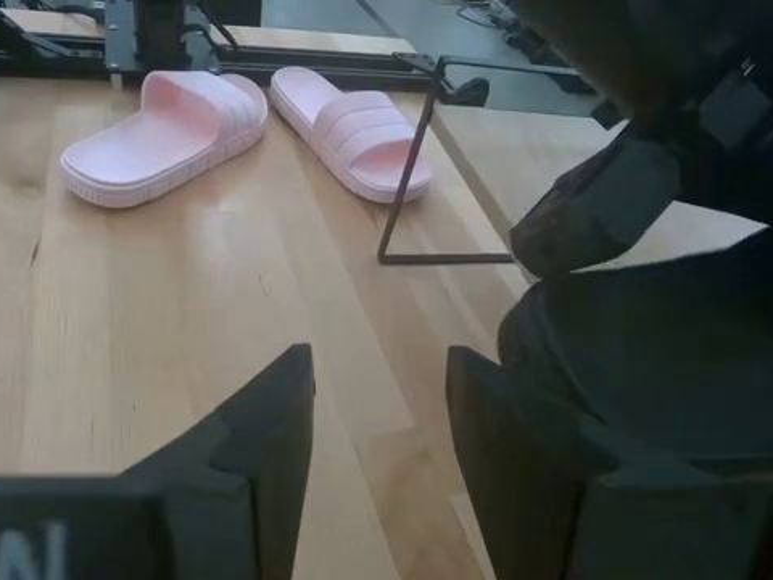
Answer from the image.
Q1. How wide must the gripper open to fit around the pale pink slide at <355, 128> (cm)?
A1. 9.4 cm

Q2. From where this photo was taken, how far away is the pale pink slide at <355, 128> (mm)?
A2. 516 mm

